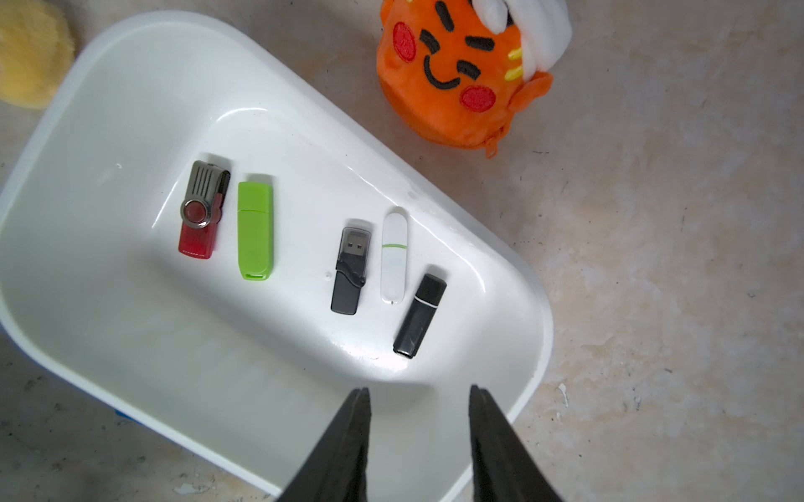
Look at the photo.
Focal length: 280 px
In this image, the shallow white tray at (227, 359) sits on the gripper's left.
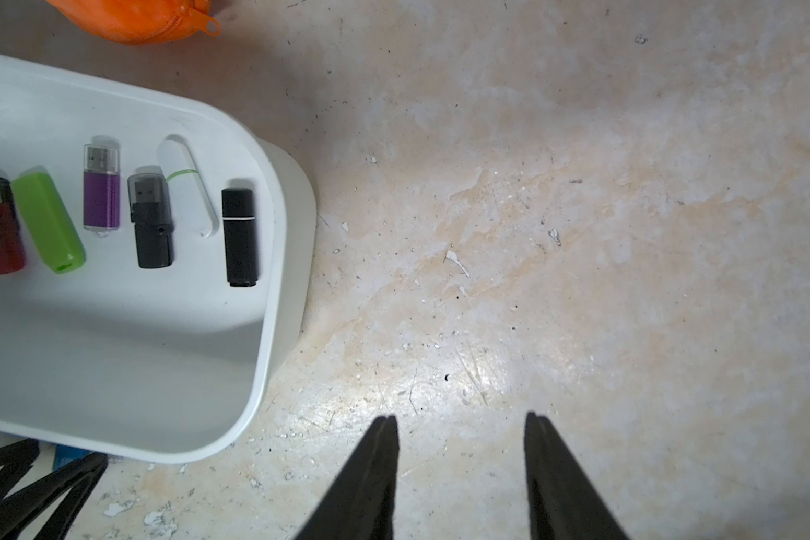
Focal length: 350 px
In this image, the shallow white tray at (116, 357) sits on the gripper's left.
